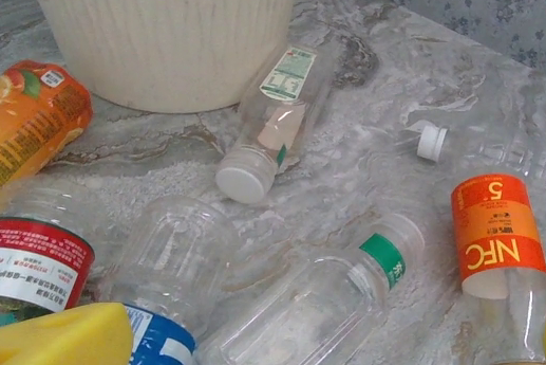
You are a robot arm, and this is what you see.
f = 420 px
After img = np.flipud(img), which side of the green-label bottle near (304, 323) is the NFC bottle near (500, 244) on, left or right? Right.
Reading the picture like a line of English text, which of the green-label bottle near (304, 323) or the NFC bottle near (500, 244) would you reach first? The green-label bottle.
